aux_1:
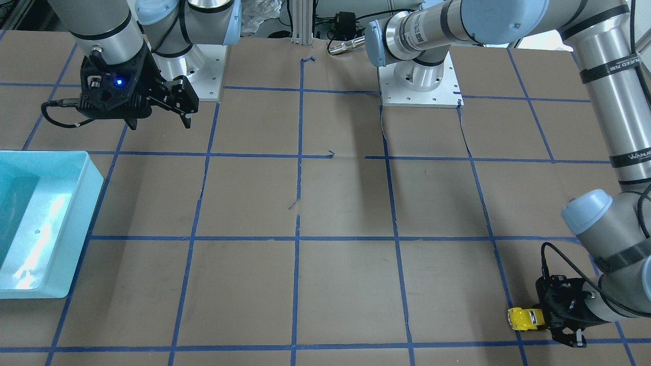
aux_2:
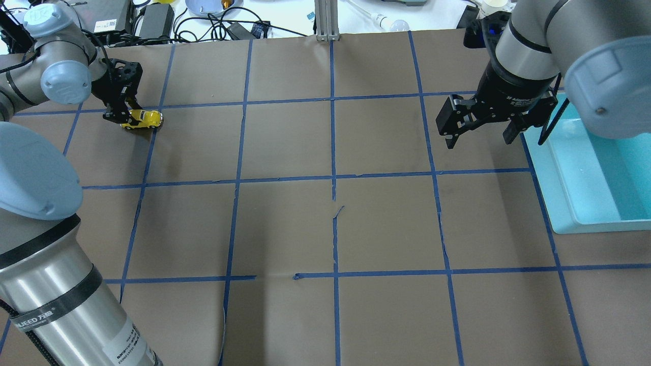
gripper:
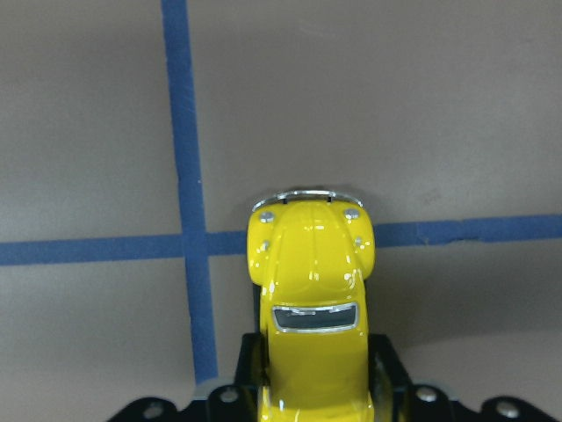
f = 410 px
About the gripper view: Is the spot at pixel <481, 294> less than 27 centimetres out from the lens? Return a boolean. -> true
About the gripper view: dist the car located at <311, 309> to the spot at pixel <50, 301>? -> About 11.5 centimetres, straight-line.
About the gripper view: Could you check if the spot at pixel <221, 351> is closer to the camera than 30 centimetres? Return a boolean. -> true
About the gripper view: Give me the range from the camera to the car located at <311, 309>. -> It's about 14.0 centimetres away.
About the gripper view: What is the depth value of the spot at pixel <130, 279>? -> Depth: 17.3 centimetres.
